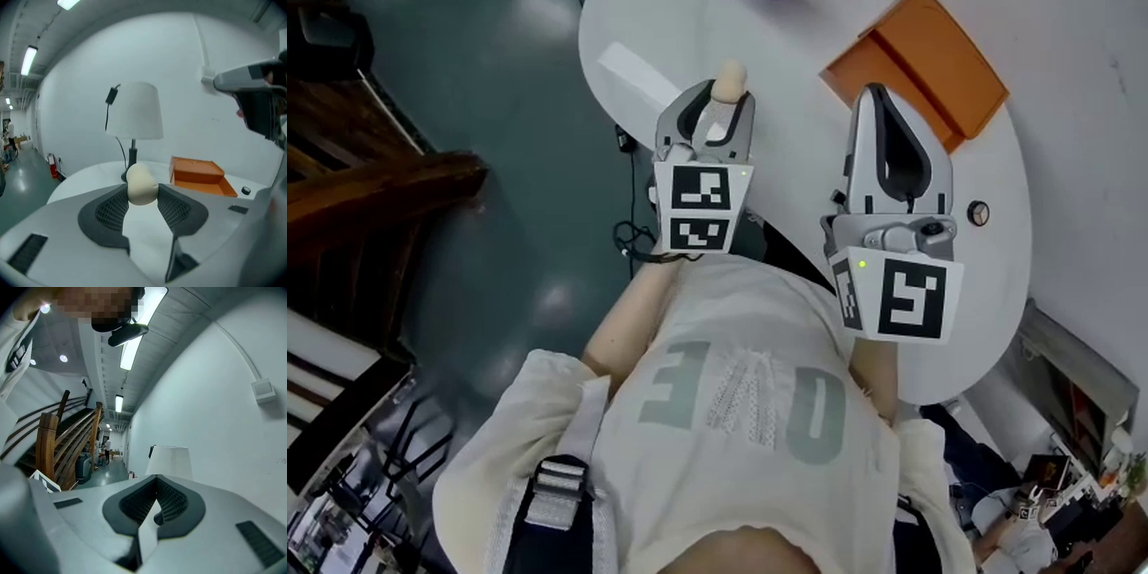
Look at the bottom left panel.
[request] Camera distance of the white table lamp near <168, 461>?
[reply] 25 centimetres or so.
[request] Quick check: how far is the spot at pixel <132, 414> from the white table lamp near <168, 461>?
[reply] About 335 centimetres apart.
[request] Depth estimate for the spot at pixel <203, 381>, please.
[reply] Its depth is about 43 centimetres.
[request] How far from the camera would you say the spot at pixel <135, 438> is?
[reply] It's about 224 centimetres away.
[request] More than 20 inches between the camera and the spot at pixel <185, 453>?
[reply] Nope
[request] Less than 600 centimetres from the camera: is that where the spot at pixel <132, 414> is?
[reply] Yep
